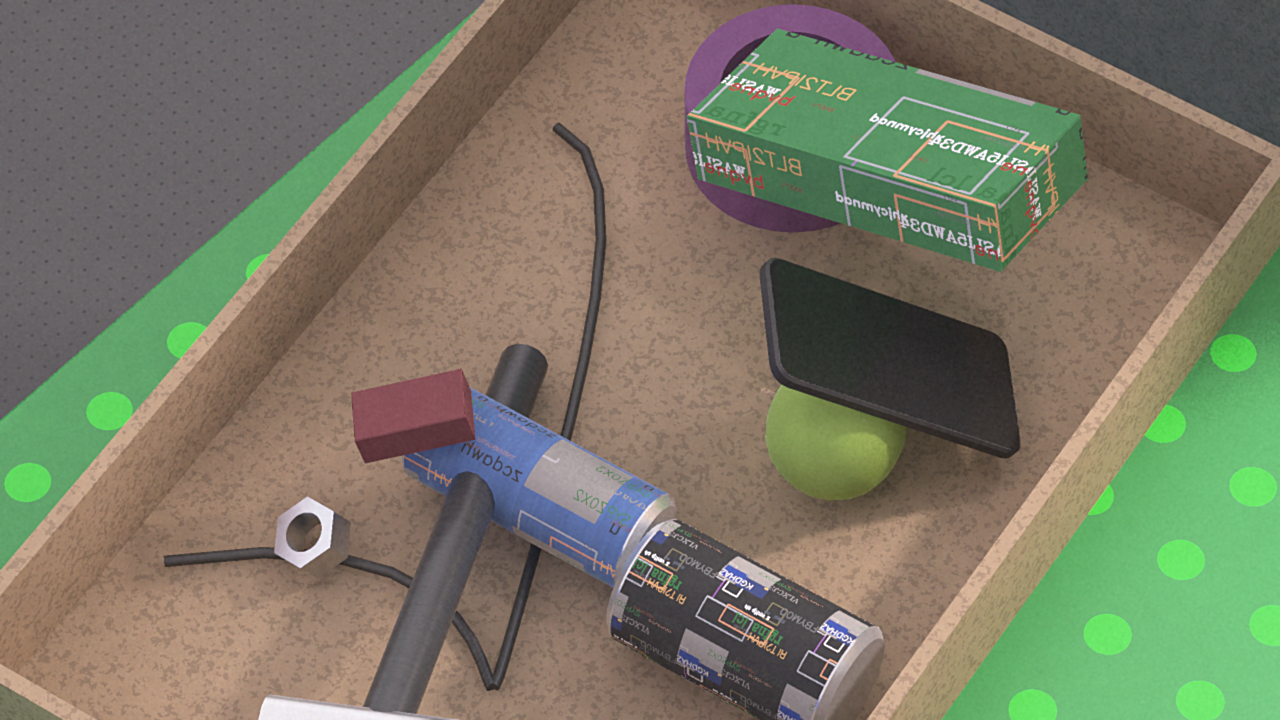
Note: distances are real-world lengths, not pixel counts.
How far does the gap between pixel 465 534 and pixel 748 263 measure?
250mm

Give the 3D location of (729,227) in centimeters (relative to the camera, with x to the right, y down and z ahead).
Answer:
(4.6, -6.8, 264.1)

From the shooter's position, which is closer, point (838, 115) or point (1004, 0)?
point (838, 115)

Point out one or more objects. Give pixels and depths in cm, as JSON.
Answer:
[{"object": "box", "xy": [889, 148], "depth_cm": 252.0}]

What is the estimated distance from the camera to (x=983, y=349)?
8.375 ft

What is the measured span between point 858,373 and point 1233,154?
0.805ft

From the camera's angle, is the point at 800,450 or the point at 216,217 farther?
the point at 216,217

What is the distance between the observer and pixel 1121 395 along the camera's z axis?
249.1 cm

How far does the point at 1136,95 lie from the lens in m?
2.599

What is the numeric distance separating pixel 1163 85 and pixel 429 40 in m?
0.817

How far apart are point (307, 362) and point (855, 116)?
1.005 ft

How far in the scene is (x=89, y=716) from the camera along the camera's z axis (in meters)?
2.394

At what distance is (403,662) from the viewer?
2.400 meters

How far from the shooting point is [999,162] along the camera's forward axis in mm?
2498

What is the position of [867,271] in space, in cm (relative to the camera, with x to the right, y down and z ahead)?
(11.7, -4.5, 262.4)

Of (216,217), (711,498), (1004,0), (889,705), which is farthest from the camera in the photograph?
(216,217)

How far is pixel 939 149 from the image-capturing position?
251.4 cm

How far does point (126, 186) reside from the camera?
3.694 metres
